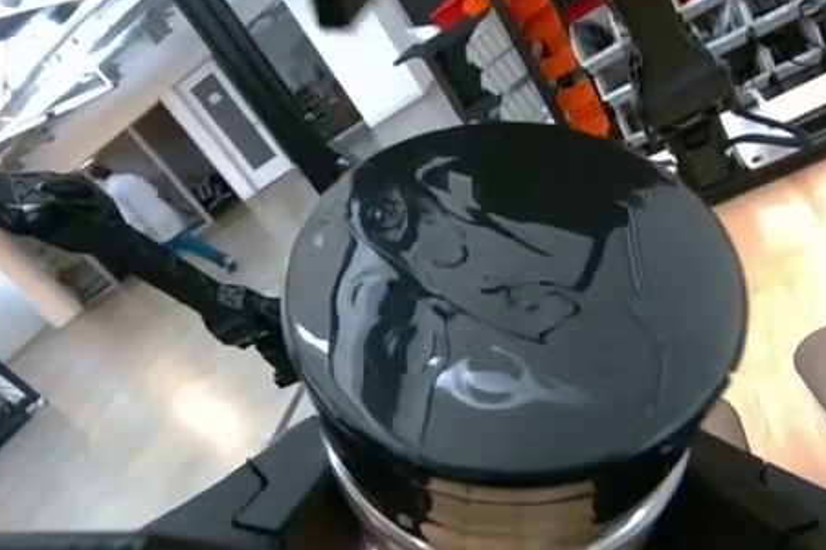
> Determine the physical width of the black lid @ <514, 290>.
It measures about 4.3cm.
